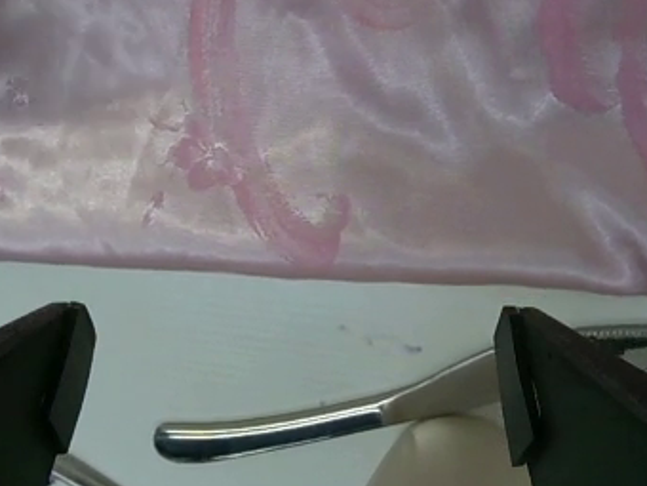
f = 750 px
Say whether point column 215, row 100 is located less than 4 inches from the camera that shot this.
Nope
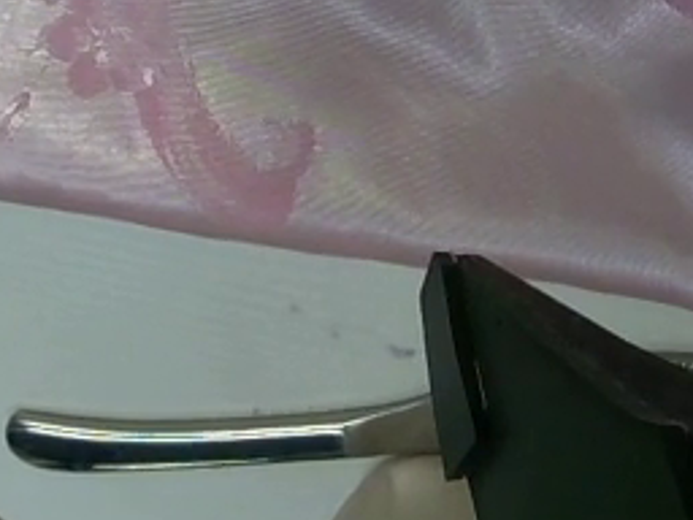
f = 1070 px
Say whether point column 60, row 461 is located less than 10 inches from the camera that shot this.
Nope
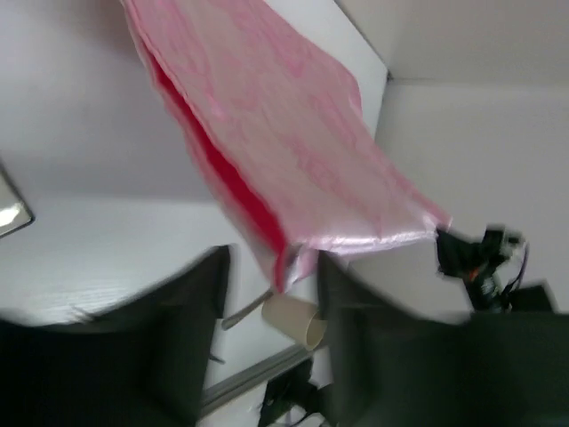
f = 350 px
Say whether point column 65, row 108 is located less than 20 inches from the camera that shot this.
Yep
